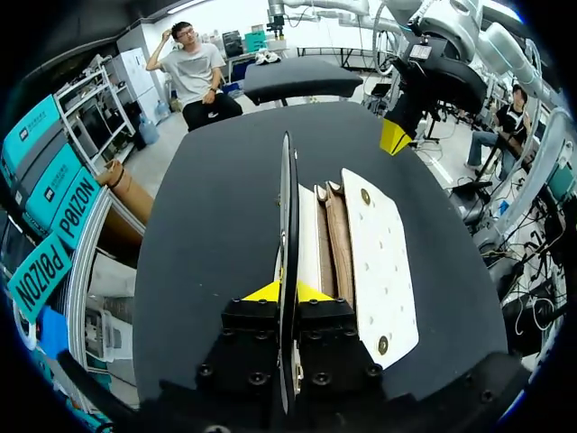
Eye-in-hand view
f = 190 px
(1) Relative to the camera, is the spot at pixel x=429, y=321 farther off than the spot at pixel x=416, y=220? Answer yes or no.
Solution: no
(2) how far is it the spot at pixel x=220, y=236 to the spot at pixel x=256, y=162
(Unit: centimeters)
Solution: Looks like 20.3 centimeters.
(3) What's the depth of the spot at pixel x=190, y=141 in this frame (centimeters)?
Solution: I'd estimate 57.2 centimeters.
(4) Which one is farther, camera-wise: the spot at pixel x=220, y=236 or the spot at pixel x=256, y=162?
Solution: Looks like the spot at pixel x=256, y=162.
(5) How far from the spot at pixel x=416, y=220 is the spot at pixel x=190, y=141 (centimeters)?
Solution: They're about 69.6 centimeters apart.
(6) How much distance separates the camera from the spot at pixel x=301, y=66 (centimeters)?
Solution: 116.0 centimeters, roughly.
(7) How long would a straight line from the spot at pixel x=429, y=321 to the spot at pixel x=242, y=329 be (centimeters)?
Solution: Roughly 28.3 centimeters in a straight line.
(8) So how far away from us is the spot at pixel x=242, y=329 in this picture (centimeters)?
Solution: Somewhere near 7.3 centimeters.
